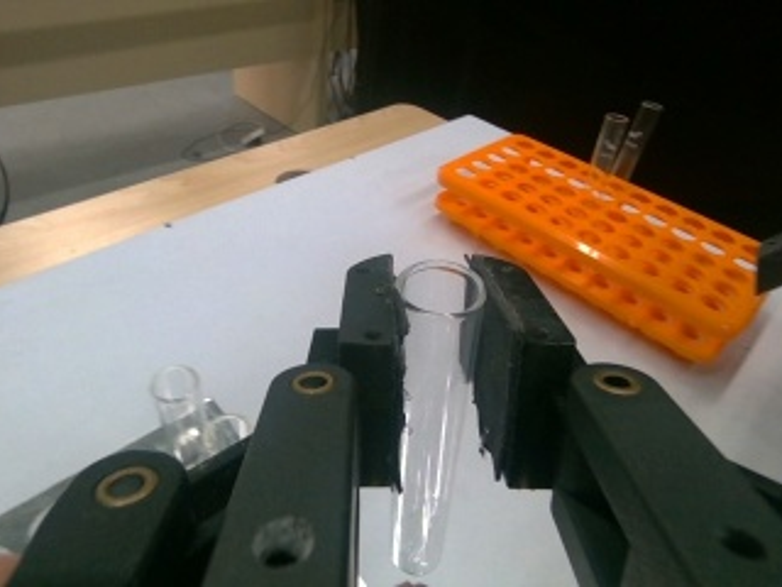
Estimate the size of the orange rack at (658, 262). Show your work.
Physical size ≈ 23.6 cm
Edges: (449, 164), (751, 315)
Size in the image = sqrt((751 - 449)^2 + (315 - 164)^2) = 338 px
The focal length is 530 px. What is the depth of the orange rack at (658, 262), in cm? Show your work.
Depth = focal length * physical size / size in the image = 530 * 23.6 / 338 = 37.0 cm
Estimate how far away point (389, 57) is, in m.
1.375
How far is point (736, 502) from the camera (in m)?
0.054
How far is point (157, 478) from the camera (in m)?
0.062
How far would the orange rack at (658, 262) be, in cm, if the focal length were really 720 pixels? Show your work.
Depth = focal length * physical size / size in the image = 720 * 23.6 / 338 = 50.3 cm
